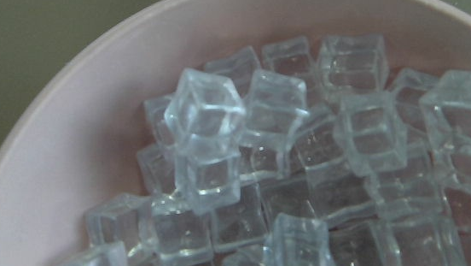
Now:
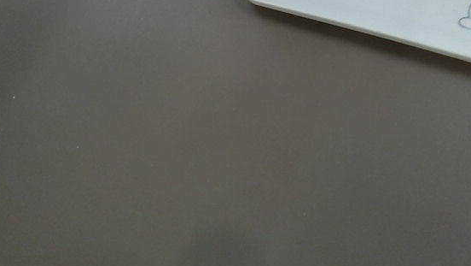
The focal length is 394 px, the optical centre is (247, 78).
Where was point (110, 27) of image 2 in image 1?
out of view
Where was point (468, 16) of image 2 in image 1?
out of view
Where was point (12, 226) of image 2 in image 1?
out of view
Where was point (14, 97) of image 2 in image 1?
out of view
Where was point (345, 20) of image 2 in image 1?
out of view
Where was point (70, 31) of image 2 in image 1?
out of view
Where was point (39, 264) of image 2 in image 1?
out of view
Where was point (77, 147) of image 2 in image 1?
out of view
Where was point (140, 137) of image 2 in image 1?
out of view
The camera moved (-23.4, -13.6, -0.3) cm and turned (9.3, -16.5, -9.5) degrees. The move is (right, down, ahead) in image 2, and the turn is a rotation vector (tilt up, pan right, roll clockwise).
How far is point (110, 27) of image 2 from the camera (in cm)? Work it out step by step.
Same point in image 1: out of view, so can't triangulate
Estimated depth ≈ 44.6 cm
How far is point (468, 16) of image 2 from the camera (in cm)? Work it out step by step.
Same point in image 1: out of view, so can't triangulate
Estimated depth ≈ 35.4 cm
